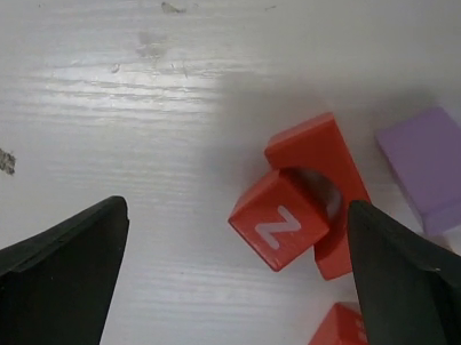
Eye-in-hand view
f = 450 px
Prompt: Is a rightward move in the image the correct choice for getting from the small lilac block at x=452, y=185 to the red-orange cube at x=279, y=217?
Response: no

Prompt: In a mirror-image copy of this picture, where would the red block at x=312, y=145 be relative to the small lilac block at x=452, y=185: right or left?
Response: right

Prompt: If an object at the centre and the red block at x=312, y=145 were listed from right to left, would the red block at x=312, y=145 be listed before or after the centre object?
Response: before

